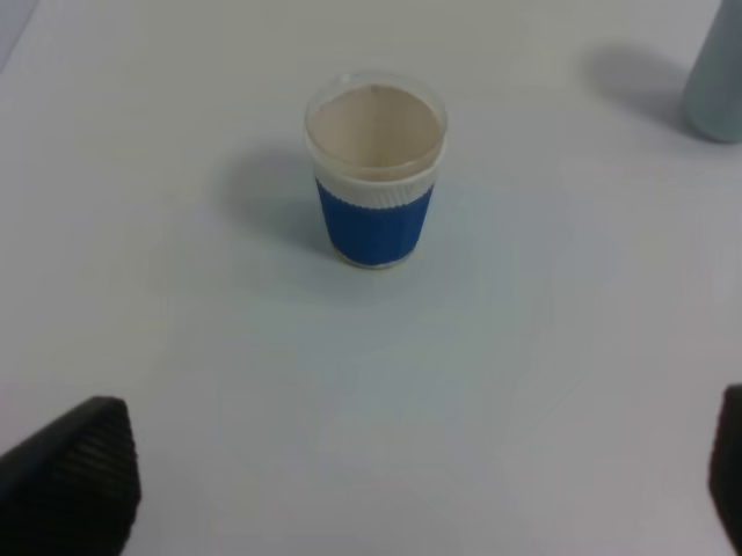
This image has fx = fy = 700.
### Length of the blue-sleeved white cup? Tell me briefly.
Probably 11.1 centimeters.

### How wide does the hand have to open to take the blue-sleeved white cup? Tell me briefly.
Around 6.3 centimeters, I'd say.

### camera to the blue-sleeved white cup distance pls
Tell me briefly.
About 38.2 centimeters.

